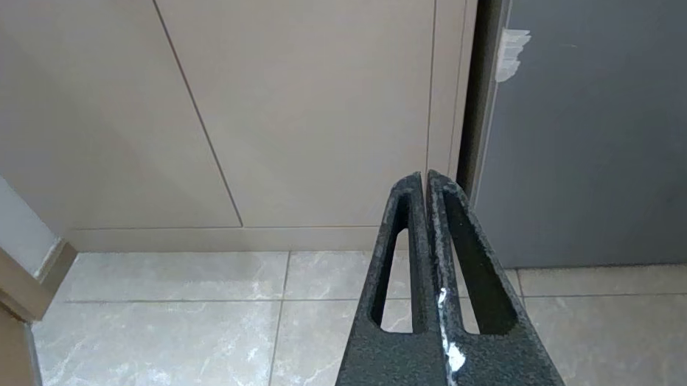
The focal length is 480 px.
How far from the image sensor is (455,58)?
85.7cm

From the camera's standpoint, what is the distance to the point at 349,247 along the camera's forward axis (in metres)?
1.281

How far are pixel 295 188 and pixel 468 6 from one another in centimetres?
54.4

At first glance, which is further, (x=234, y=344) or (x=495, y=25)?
(x=234, y=344)

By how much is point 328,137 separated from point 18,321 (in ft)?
2.778

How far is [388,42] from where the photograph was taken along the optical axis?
33.12 inches

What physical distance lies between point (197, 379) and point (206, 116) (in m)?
0.572

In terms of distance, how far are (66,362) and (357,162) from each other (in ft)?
2.624

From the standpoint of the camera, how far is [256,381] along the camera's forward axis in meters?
1.062

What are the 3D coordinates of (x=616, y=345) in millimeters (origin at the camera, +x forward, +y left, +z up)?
(1043, -624, -350)

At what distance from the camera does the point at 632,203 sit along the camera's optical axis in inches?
39.09

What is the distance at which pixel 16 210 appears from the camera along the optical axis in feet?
3.828

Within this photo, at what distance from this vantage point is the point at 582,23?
2.317 feet

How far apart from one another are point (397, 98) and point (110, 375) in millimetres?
873

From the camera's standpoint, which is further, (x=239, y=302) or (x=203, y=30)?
(x=239, y=302)

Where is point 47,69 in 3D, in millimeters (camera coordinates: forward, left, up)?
(912, 530, 222)

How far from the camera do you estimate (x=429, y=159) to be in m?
1.032

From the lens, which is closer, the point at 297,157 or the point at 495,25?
the point at 495,25

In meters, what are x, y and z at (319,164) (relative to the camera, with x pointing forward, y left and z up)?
(1.061, 0.052, 0.062)

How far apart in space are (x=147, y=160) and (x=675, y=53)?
101.8cm

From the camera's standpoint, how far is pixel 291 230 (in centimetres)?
123.6
